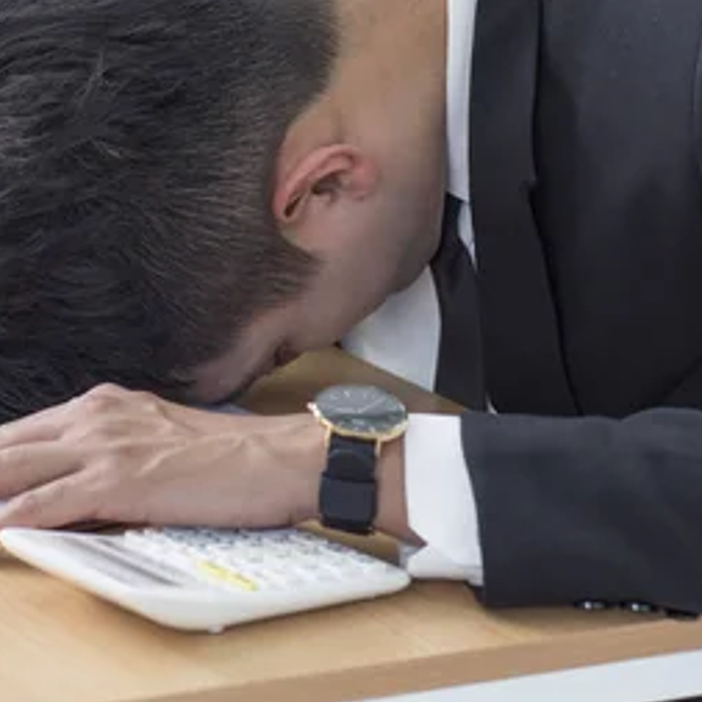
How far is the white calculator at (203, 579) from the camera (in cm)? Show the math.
Edge pixels: (19, 561), (405, 569)
Actual span: about 16.2 cm
Span in pixels = sqrt((405 - 19)^2 + (569 - 561)^2) = 386 px
Focal length: about 3850 px
Distance = focal length * actual span / span in pixels = 3850 * 16.2 / 386 = 161.6 cm
